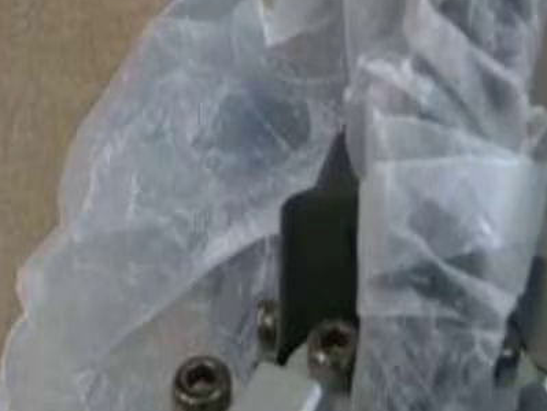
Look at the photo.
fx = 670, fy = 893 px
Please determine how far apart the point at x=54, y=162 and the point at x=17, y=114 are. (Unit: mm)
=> 35 millimeters.
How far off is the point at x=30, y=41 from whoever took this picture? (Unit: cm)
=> 45.1 centimeters.
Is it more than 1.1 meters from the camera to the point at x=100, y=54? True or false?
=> False.
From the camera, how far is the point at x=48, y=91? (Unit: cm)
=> 44.4 centimeters.
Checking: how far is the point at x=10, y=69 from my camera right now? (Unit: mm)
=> 444 millimeters.
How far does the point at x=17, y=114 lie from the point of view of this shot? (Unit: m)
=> 0.437 meters.
